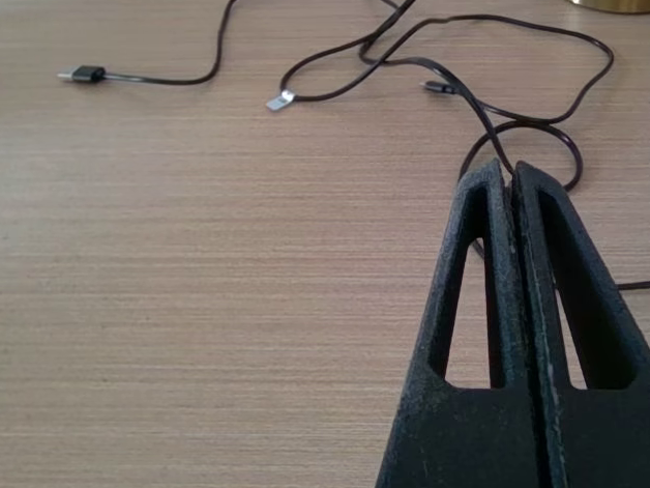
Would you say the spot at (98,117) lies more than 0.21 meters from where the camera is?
yep
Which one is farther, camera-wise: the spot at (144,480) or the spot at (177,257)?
the spot at (177,257)
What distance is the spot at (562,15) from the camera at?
about 0.471 meters
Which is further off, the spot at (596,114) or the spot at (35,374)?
the spot at (596,114)
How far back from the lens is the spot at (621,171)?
about 0.367 meters
